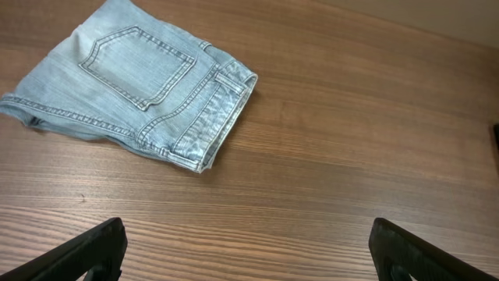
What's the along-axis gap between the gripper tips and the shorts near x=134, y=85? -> Something like 29 centimeters.
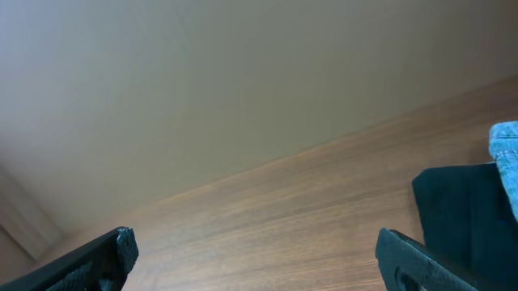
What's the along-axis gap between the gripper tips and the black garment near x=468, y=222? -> Something like 13 centimeters.
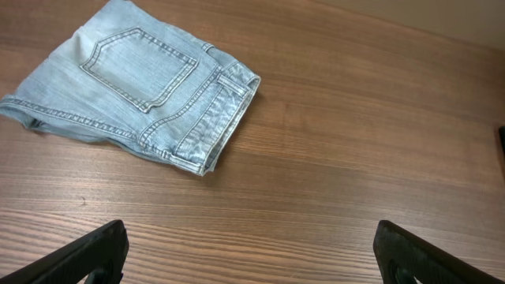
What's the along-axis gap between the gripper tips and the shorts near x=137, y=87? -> Something like 29 centimeters.
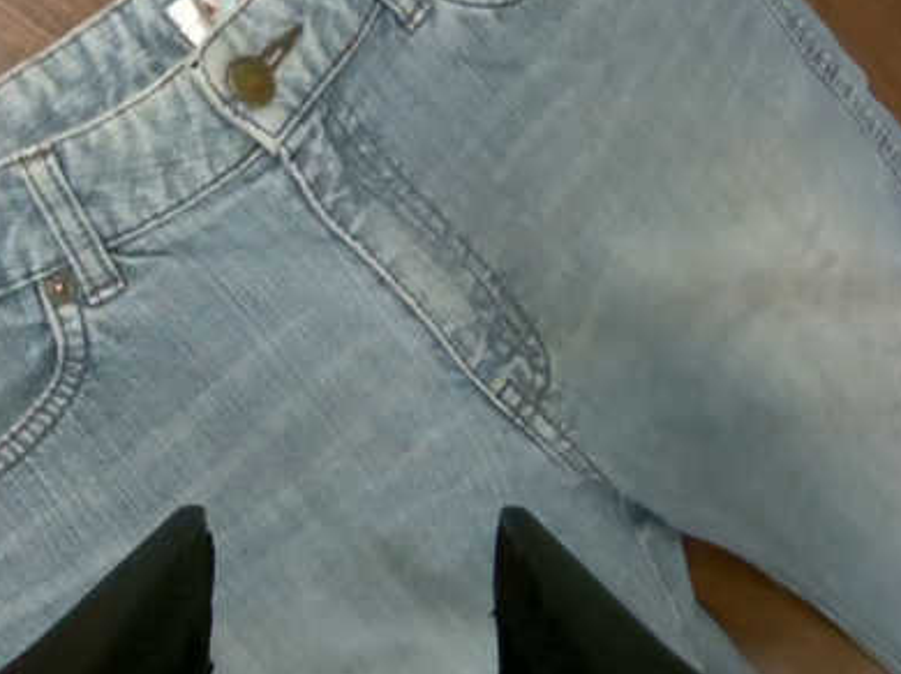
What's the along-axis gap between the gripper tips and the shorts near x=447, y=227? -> Something like 20 centimeters.
